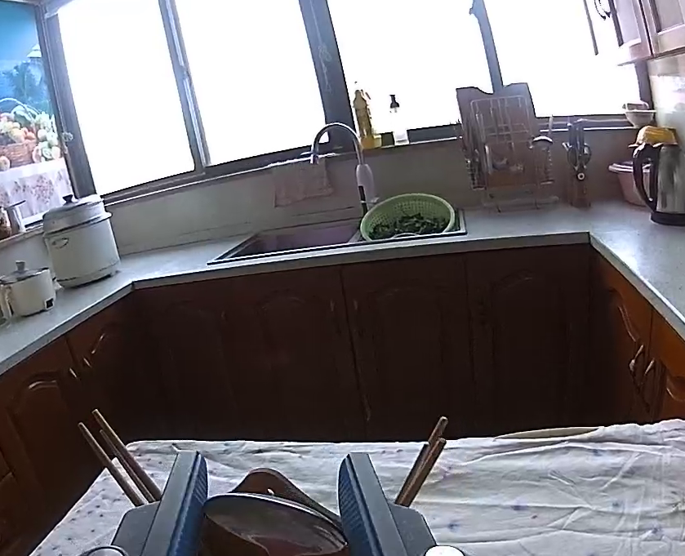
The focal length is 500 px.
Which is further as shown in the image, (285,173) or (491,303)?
(285,173)

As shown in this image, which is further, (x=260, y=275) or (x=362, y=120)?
(x=362, y=120)

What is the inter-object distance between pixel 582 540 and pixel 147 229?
218.8cm

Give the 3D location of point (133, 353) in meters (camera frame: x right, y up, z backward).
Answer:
(-0.697, -0.248, -1.570)

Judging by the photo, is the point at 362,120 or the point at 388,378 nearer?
the point at 388,378

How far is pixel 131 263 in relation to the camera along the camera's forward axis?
6.337ft

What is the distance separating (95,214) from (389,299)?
3.638 ft

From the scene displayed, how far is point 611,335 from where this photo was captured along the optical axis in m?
1.10

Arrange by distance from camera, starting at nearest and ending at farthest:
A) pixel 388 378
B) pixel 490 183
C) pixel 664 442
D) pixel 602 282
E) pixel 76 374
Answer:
pixel 664 442
pixel 602 282
pixel 76 374
pixel 388 378
pixel 490 183

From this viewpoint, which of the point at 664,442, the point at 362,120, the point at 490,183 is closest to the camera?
the point at 664,442

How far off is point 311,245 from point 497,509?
1.37m

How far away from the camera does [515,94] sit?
1643 millimetres

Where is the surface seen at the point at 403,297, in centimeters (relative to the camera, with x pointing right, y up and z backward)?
(17.4, -5.4, -142.3)

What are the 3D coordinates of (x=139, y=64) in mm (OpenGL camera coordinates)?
(-937, 1062, -2143)

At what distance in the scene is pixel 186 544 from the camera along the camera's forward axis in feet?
0.28

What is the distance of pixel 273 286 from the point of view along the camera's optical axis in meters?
1.49

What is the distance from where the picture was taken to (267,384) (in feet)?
5.28

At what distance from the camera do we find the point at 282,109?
83.07 inches

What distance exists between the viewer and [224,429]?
1.70 m

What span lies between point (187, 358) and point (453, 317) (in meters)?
0.89

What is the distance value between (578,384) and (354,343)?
695 millimetres

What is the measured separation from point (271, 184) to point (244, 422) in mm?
937

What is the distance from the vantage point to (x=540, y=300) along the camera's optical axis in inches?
52.34
